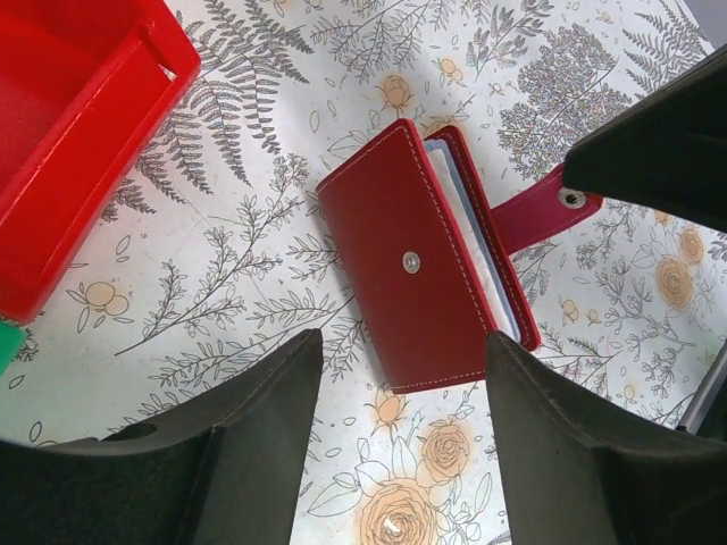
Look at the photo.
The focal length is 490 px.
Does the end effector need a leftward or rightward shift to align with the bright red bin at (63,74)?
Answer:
The bright red bin at (63,74) lies to the gripper's left.
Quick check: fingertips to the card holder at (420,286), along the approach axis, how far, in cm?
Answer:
For the fingertips to be even with the card holder at (420,286), the arm must advance 4.4 cm.
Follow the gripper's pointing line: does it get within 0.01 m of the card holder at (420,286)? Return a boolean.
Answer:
False
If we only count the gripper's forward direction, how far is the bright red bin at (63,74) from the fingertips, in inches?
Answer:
The bright red bin at (63,74) lies ahead of the gripper tips, along the gripper axis, by 4.3 in.
